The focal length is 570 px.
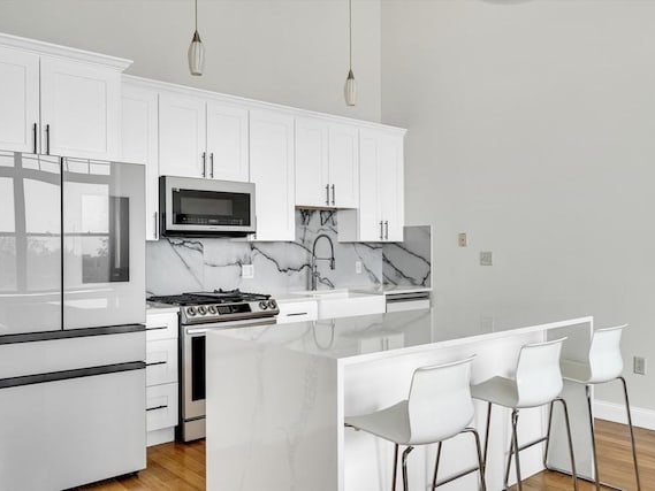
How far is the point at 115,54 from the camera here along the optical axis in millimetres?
4159

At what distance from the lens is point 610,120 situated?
409 centimetres

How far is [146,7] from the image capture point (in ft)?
14.2

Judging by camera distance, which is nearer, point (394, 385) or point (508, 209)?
point (394, 385)

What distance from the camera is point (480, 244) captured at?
494 centimetres

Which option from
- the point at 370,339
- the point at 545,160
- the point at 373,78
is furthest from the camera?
the point at 373,78

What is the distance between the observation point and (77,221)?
291 centimetres

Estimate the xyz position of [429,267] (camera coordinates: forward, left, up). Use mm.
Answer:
(5372, -968, -207)

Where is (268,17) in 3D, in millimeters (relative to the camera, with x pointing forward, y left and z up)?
(5050, 522, 2024)

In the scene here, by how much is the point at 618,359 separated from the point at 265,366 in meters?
1.83

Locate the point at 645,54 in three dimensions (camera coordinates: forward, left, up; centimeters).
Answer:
(390, -218, 131)

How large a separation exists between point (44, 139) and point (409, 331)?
2270mm

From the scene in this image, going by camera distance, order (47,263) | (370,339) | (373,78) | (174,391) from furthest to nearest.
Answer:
(373,78) > (174,391) > (47,263) > (370,339)

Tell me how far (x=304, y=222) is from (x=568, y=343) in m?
2.70

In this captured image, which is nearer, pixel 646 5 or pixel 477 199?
pixel 646 5

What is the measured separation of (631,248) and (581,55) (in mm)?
1481

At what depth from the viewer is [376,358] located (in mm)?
1965

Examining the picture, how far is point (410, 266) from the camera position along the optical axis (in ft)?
18.3

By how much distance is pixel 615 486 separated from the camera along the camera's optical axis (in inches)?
116

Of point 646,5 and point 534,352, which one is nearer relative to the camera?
point 534,352

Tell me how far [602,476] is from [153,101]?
142 inches

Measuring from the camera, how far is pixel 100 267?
299 cm

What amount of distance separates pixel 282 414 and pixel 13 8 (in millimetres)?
3318
